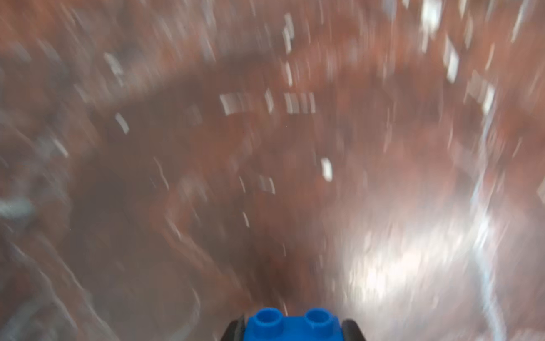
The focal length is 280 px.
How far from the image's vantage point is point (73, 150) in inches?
5.56

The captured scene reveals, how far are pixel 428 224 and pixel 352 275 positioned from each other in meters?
0.043

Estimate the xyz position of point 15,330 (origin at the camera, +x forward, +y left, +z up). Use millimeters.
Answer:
(143, 122, -72)

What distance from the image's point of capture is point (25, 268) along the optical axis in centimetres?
14.3

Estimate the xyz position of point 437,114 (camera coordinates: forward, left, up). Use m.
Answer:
(0.128, -0.079, 0.025)

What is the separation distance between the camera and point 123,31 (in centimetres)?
13.9

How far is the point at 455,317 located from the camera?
126 millimetres

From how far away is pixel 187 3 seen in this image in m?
0.137

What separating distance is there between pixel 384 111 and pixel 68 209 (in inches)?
6.14

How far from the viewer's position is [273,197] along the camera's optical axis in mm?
134

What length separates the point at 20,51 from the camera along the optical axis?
143 mm

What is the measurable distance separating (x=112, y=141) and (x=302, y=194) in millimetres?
93

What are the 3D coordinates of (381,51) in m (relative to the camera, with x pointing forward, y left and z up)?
(0.130, -0.052, 0.052)

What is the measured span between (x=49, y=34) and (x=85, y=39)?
0.017 m

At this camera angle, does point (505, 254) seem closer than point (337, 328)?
No

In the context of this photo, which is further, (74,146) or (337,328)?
(74,146)

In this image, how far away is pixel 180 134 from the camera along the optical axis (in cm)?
13.7

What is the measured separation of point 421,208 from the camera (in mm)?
128

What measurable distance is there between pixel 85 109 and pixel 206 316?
4.25 inches

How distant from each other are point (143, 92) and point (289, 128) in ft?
0.233
